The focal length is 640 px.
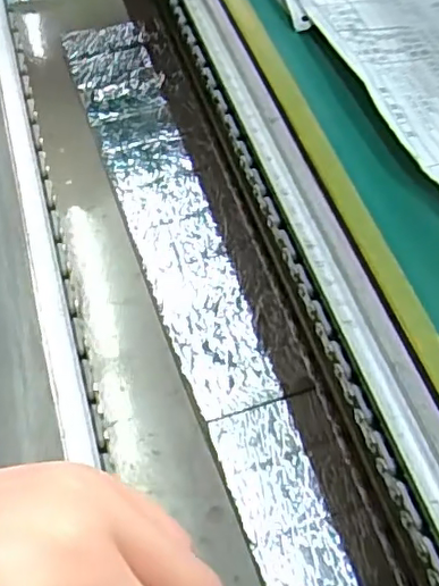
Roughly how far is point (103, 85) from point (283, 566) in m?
0.34

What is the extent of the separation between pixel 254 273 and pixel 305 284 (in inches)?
4.24

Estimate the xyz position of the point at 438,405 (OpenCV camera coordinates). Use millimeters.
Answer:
(77, 39, 243)

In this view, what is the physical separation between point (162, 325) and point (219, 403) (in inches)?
2.16

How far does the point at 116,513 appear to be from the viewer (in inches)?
6.51

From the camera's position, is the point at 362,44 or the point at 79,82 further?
the point at 79,82

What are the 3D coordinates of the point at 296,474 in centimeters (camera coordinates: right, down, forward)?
(3.7, 8.9, 33.6)

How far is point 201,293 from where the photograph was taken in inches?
15.02

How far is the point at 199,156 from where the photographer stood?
433 mm

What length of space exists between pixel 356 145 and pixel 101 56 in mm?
256

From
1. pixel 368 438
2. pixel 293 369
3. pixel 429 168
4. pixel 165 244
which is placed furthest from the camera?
pixel 165 244

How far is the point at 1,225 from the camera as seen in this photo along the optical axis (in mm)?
265

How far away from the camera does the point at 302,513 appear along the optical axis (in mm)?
327

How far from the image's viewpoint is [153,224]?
405mm

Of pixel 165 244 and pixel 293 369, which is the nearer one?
pixel 293 369

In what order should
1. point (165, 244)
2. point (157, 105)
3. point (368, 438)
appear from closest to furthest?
point (368, 438) < point (165, 244) < point (157, 105)

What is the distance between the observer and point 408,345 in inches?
9.96

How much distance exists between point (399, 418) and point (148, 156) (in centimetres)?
25.9

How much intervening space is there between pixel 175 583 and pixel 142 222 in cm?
26.8

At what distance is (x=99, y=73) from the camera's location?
466mm

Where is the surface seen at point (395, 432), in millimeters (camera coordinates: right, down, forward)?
(63, 49, 246)

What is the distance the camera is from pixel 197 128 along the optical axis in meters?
0.43

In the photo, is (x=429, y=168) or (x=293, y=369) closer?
(x=429, y=168)
